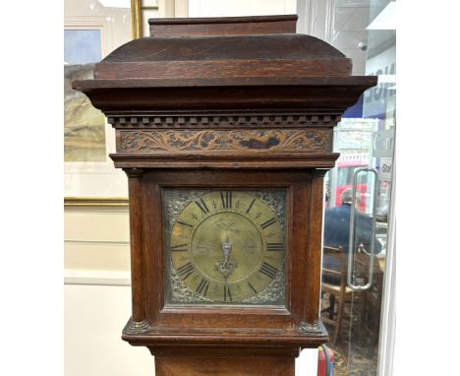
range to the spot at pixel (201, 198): 857 mm.
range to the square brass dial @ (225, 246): 859 mm.
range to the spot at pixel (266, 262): 861 mm.
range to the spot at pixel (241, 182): 841 mm.
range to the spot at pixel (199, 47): 809 mm.
